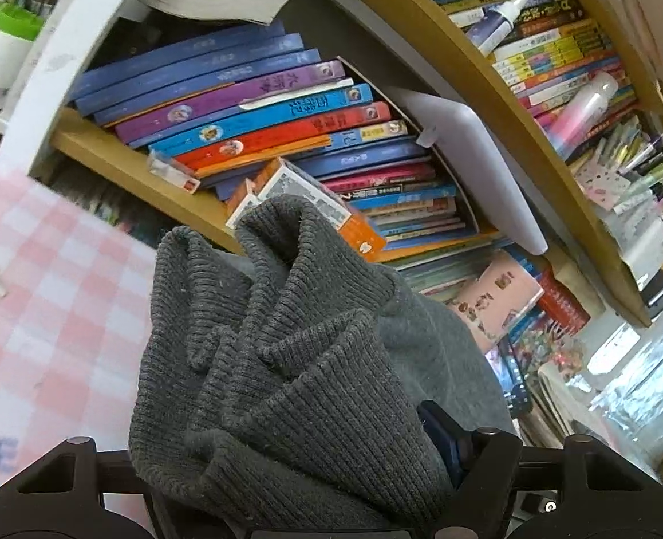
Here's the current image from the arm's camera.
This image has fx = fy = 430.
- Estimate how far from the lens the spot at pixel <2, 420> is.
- Roughly 14.1 cm.
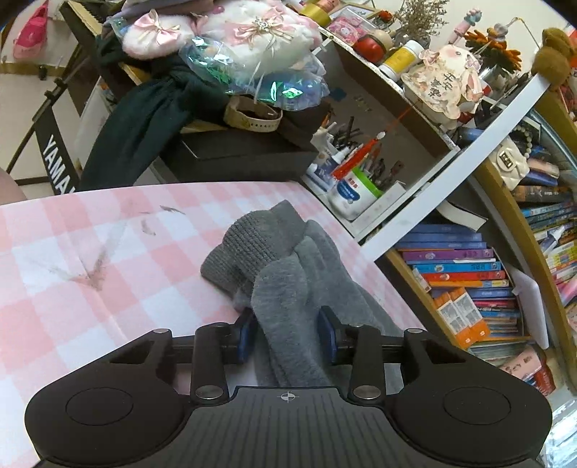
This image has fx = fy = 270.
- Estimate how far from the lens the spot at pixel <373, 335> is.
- Roughly 9.3 cm.
